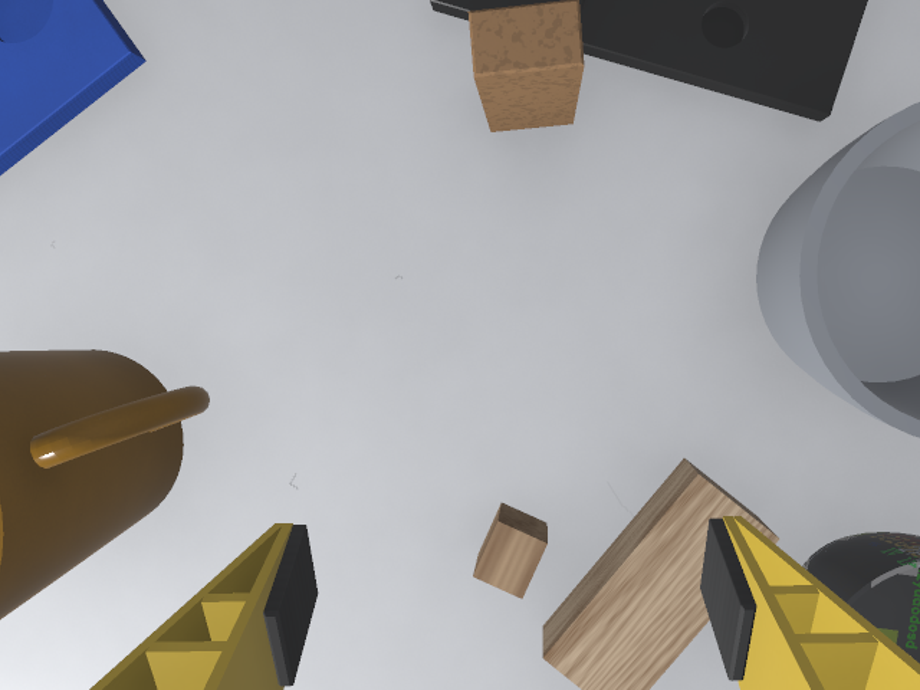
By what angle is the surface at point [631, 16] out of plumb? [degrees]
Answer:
roughly 90°
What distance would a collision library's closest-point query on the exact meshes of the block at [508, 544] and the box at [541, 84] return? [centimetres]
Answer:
roughly 14.2 cm
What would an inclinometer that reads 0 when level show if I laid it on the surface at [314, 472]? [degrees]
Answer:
roughly 0°
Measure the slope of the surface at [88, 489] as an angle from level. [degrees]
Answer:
roughly 87°
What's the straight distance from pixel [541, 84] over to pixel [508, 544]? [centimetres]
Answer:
roughly 15.7 cm
